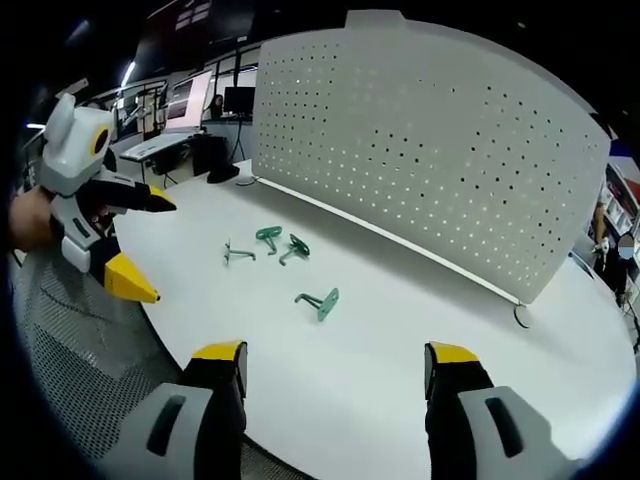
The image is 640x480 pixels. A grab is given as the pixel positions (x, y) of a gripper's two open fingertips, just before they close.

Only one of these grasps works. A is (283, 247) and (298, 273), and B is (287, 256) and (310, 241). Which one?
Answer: B

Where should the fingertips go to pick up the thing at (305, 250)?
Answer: [[283, 237], [316, 260]]

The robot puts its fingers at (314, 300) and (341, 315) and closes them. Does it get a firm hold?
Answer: Yes

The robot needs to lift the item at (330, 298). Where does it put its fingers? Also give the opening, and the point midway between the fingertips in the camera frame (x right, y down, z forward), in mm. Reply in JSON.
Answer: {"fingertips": [[316, 302], [339, 314]], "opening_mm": 32, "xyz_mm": [-5, 73, 239]}

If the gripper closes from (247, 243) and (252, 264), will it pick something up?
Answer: No

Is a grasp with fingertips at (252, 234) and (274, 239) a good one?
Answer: No

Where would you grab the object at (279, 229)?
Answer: [[251, 239], [285, 231]]

